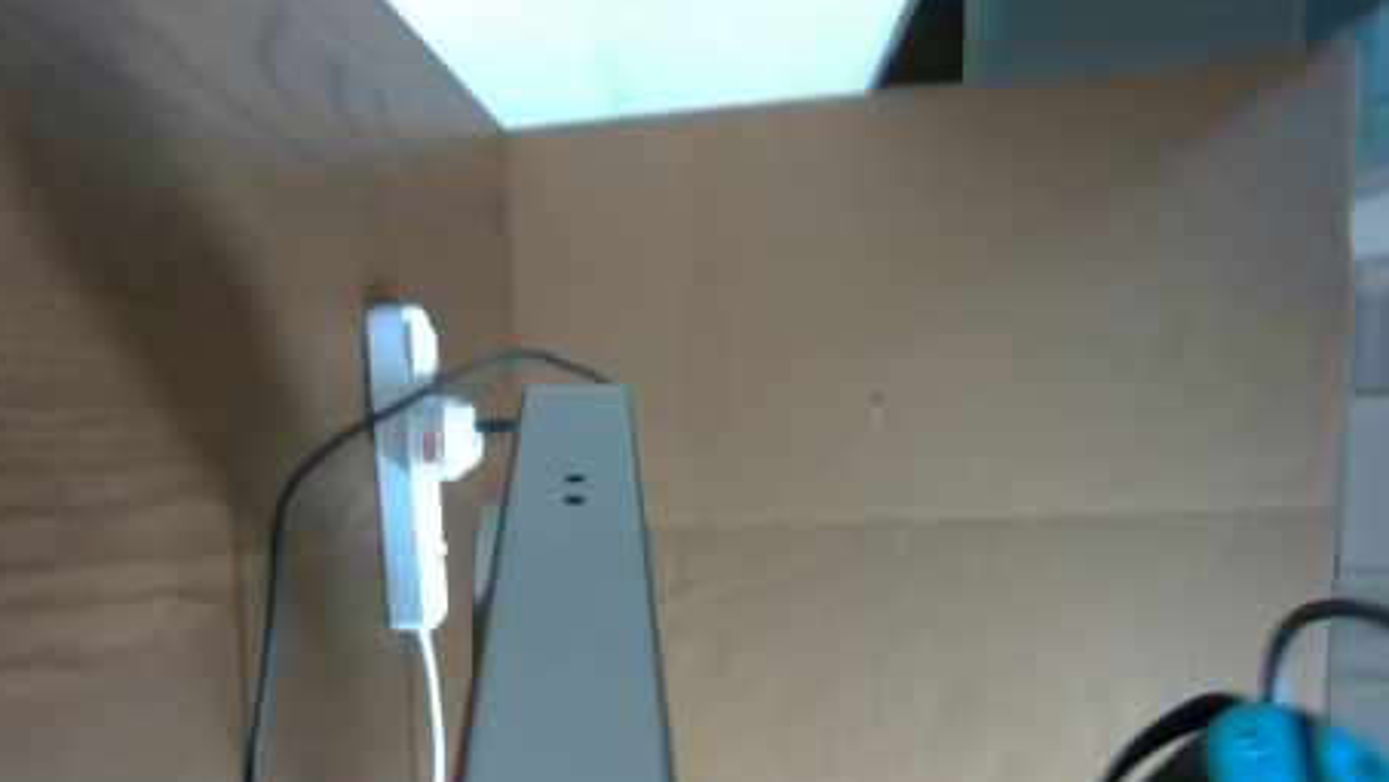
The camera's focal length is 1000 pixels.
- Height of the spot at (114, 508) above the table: 0.0 cm
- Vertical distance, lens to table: 22.7 cm
